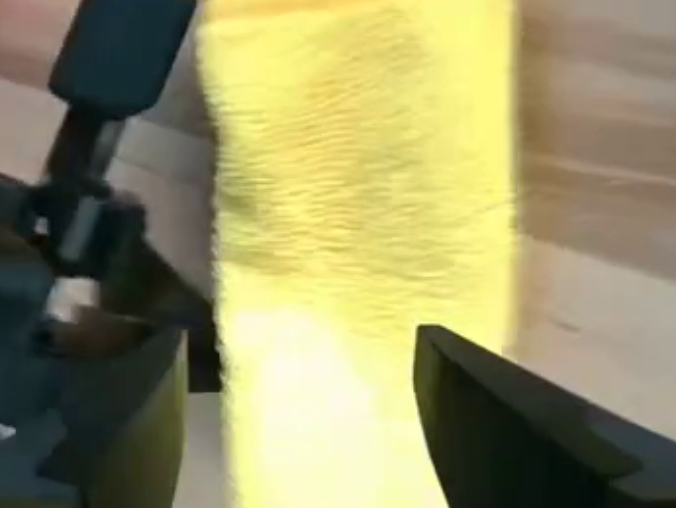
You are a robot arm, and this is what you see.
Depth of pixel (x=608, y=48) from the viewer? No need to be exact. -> 155 millimetres.
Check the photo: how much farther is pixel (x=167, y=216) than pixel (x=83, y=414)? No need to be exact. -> 166 millimetres.
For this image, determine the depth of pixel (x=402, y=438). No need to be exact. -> 175 millimetres.
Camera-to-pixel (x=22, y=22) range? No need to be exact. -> 252 millimetres.
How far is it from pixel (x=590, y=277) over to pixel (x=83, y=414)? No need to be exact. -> 136 millimetres.
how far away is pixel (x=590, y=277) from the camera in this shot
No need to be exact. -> 169 millimetres.
